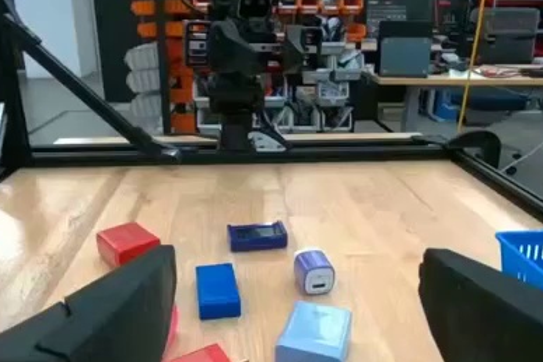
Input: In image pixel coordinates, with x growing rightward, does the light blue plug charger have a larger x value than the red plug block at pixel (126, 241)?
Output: yes
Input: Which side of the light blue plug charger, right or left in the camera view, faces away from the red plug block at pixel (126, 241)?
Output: right
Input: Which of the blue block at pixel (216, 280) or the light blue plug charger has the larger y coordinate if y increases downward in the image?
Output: the light blue plug charger
